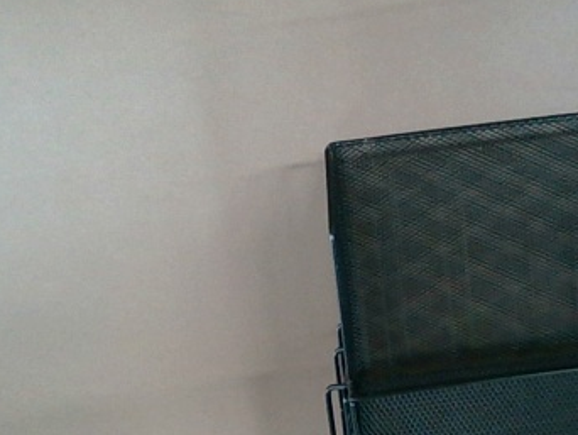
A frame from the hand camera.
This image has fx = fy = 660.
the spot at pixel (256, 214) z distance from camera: 0.492 m
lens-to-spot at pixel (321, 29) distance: 0.475 m
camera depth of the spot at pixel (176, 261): 0.500 m
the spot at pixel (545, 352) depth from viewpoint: 0.481 m
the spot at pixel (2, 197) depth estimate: 0.505 m
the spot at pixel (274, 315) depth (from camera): 0.498 m
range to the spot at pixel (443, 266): 0.481 m
